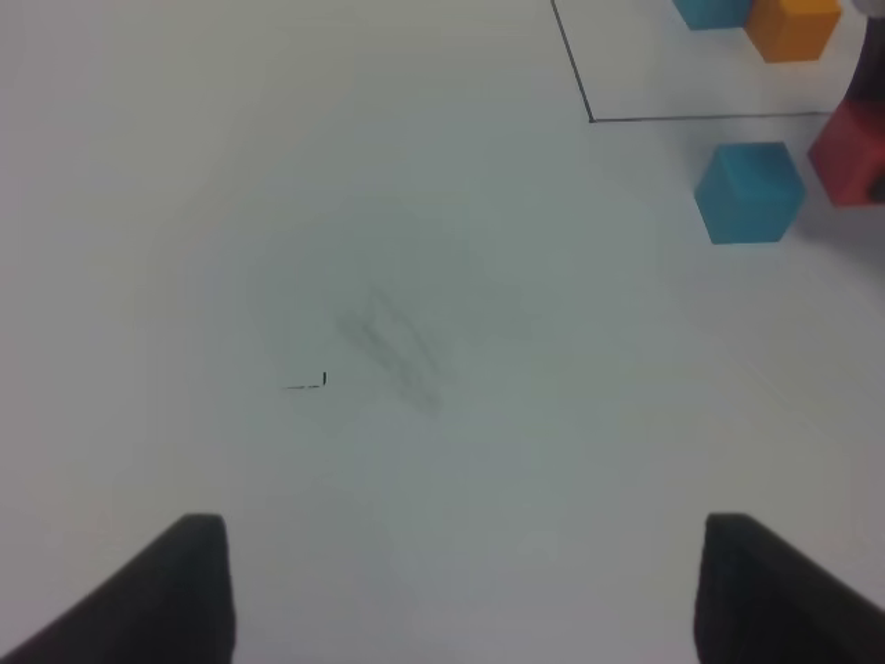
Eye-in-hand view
the blue cube seen at (750, 191) width, estimated - 5.8 cm.
3D distance between the blue cube seen at (750, 191) and the red cube seen at (852, 152) - 5.0 cm.
measured depth of the red cube seen at (852, 152) - 40.2 cm.
depth at the blue cube seen at (750, 191) - 43.4 cm.
